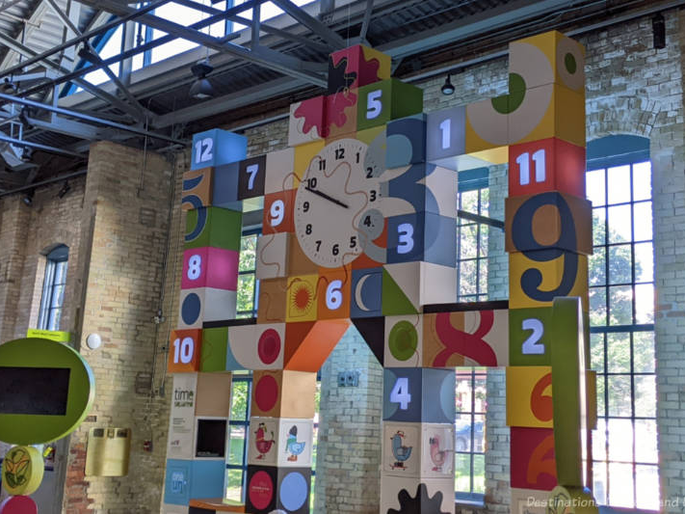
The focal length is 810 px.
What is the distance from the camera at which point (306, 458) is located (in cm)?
758

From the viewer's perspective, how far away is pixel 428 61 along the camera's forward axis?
10.1 m

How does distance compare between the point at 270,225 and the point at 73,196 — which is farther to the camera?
the point at 73,196

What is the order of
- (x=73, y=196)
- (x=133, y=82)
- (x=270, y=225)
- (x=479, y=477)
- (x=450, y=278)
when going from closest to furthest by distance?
(x=450, y=278) < (x=270, y=225) < (x=479, y=477) < (x=133, y=82) < (x=73, y=196)

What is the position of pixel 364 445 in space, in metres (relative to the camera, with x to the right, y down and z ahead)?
(0.28, 2.33, 10.00)

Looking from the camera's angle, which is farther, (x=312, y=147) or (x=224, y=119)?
(x=224, y=119)

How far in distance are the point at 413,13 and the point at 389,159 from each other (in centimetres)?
334

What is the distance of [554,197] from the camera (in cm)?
575

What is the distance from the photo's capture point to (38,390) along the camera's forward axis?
4.89 meters

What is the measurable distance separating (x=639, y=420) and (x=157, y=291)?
8167 millimetres

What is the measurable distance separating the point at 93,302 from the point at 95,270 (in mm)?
509

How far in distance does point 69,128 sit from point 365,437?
692cm

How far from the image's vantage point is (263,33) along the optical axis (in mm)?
10735

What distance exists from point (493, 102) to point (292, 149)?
229cm

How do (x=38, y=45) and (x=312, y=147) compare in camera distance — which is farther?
(x=38, y=45)

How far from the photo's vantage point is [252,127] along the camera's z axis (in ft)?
40.9

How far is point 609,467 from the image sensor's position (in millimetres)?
8257

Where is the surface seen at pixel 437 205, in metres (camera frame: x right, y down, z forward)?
(0.78, -0.42, 6.61)

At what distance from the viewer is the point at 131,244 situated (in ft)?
43.6

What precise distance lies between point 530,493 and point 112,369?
8.75 m

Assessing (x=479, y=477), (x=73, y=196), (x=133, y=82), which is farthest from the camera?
(x=73, y=196)

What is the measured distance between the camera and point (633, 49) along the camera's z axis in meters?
8.35

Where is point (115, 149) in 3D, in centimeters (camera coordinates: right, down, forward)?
(-373, -176, 1334)
